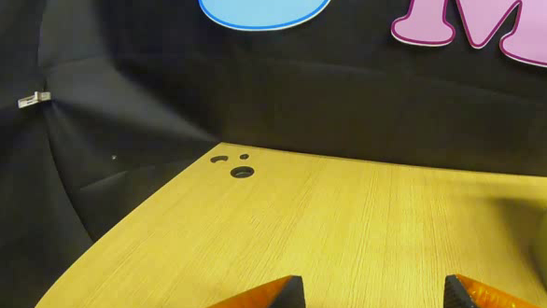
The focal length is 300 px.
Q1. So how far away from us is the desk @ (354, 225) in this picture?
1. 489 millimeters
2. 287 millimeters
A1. 1

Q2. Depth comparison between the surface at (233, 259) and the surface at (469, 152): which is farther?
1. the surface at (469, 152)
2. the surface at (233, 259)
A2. 1

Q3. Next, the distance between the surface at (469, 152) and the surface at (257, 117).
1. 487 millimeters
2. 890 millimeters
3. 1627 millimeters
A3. 1

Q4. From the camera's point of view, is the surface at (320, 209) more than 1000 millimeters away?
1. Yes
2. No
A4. 2

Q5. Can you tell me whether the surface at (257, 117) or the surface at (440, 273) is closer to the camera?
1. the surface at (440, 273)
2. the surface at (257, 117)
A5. 1

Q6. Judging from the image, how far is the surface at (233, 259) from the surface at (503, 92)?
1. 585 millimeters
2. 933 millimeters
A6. 1

